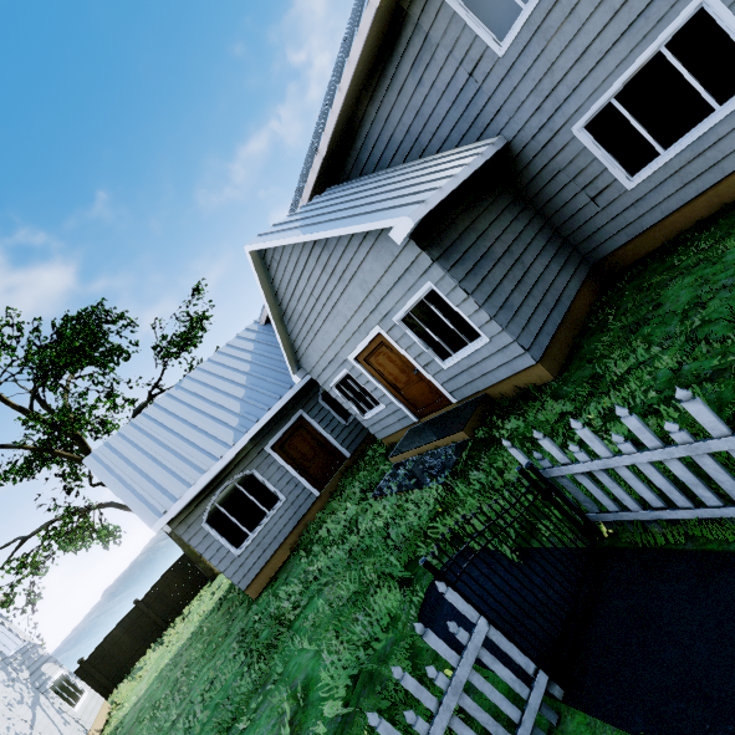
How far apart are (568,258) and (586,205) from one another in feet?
3.01

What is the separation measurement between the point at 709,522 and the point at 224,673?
9476mm

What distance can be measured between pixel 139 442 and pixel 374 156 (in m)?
10.8

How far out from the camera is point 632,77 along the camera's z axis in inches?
229

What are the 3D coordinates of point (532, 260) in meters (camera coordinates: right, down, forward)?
(2.92, -1.88, 7.06)

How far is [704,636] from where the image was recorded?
239cm

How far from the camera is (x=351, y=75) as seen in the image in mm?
7508

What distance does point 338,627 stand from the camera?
597 cm

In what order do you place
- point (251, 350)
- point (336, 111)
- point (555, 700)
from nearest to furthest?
1. point (555, 700)
2. point (336, 111)
3. point (251, 350)

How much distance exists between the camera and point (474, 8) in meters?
6.36

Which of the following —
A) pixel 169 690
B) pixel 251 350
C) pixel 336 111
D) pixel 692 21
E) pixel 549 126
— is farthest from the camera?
pixel 251 350

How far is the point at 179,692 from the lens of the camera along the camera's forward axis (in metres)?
9.92

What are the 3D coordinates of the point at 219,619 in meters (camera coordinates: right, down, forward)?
(-4.68, 7.98, 12.42)

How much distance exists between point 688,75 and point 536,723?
25.2 feet

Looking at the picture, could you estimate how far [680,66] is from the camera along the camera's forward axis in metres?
5.44

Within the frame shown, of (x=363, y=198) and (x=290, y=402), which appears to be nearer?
(x=363, y=198)

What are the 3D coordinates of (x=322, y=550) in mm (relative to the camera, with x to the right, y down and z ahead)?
(-1066, 4338, 9345)

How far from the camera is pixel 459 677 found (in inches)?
99.6

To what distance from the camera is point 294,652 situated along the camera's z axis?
6.42m

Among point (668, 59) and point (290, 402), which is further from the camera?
point (290, 402)

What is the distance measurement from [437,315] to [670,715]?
551 cm

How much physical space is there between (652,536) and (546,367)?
3435mm

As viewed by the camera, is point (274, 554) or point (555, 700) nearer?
point (555, 700)
